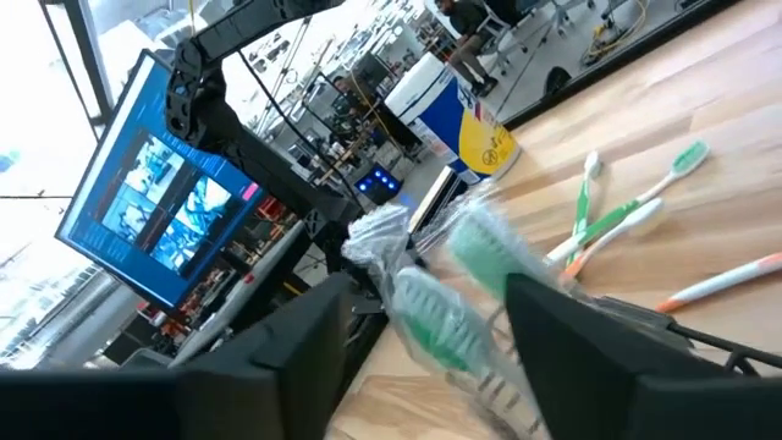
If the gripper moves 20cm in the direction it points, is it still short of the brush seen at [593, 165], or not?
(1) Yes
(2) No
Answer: (1)
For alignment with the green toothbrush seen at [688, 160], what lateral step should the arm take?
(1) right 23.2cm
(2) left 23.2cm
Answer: (1)
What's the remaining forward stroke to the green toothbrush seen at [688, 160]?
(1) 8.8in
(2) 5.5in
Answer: (1)
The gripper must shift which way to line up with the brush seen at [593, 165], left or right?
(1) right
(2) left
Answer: (1)
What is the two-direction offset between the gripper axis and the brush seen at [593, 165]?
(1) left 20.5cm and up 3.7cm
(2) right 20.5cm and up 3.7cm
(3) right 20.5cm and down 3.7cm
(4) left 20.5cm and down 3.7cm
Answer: (3)
